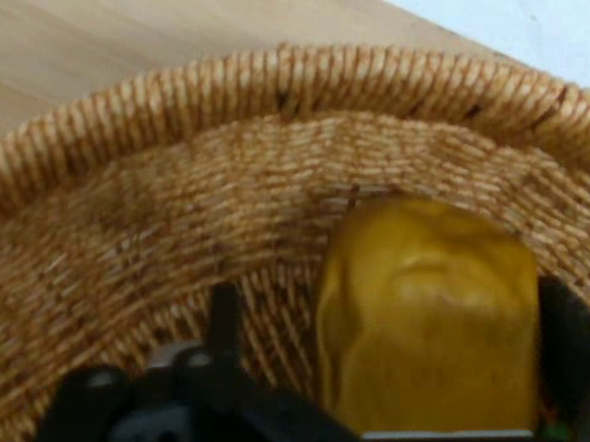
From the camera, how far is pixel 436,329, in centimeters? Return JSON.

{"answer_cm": 17.1}

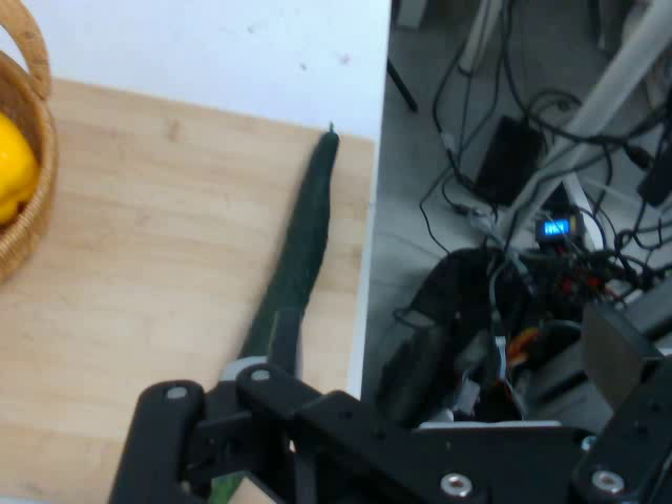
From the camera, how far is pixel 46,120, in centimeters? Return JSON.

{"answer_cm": 49.9}

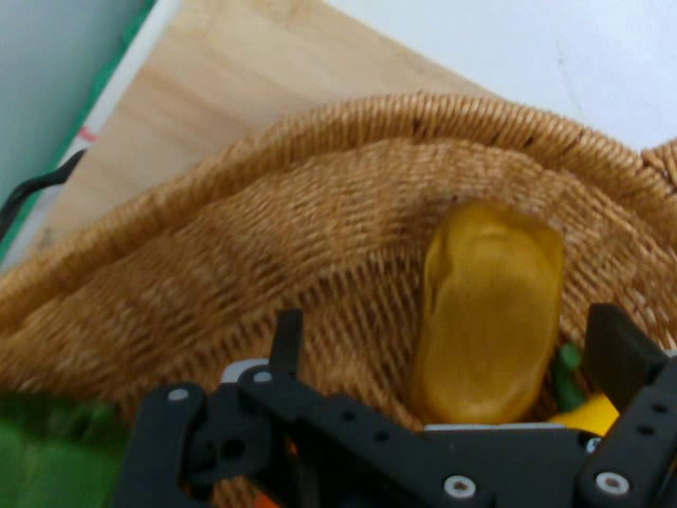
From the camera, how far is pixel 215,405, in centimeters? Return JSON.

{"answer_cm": 13.6}

